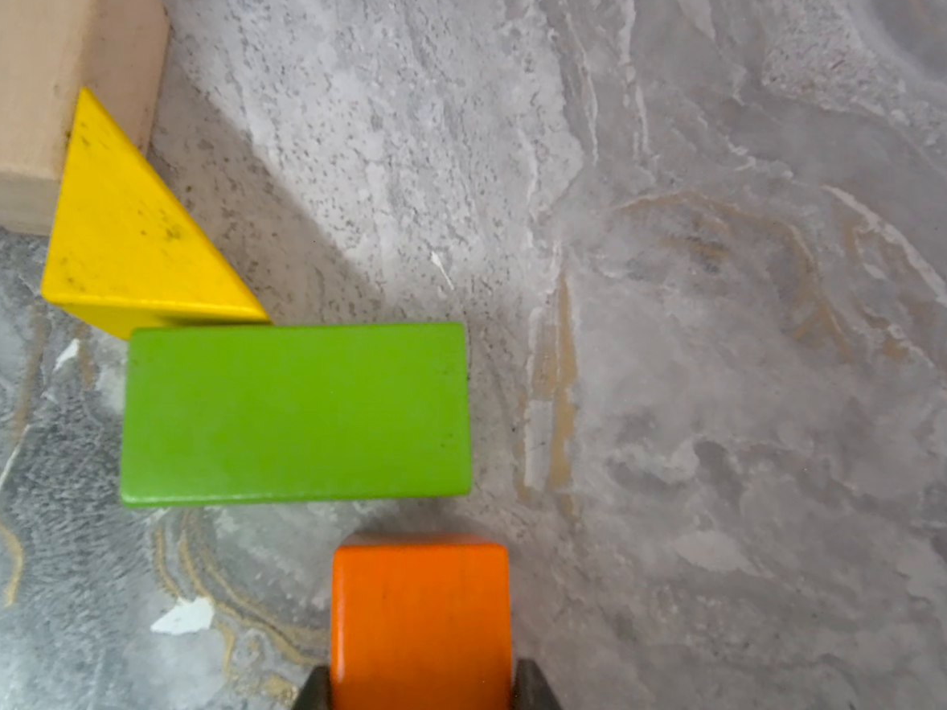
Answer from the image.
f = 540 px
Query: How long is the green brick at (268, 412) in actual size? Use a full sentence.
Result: The real-world length of the green brick at (268, 412) comes to approximately 0.060 m.
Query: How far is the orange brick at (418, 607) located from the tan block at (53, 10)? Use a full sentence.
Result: A straight line from the orange brick at (418, 607) to the tan block at (53, 10) would be 0.128 m long.
